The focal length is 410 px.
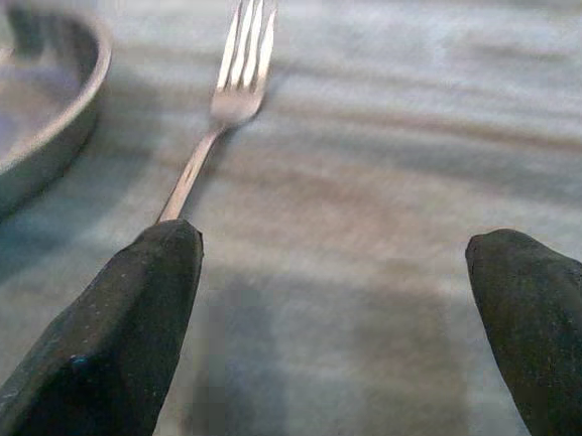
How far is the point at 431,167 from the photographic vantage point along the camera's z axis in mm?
145

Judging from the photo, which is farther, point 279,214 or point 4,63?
point 4,63

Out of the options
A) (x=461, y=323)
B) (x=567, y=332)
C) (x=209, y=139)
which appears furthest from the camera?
(x=209, y=139)

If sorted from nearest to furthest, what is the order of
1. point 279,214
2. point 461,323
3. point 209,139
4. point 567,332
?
point 567,332 → point 461,323 → point 279,214 → point 209,139

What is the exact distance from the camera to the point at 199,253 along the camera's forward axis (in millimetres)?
99

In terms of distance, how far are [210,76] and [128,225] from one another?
91mm

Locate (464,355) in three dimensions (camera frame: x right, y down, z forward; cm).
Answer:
(4.2, 3.4, 9.9)

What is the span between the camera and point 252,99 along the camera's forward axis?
174mm

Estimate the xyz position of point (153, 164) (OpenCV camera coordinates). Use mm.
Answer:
(-50, -20, 149)

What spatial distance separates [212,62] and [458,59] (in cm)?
11.7

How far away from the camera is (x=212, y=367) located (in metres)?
0.10

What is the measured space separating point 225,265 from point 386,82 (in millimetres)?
115

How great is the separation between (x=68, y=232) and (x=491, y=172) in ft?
0.47

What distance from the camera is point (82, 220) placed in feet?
0.43

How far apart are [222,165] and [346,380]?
86 mm

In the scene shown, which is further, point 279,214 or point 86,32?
point 86,32

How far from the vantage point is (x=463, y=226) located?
0.416ft

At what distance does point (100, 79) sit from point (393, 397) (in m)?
0.13

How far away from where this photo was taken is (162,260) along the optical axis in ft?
0.25

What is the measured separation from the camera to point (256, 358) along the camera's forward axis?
3.97 inches

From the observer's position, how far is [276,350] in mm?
102

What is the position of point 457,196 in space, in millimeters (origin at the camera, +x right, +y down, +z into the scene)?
(55, -7, 135)

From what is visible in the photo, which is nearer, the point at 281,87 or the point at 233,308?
the point at 233,308
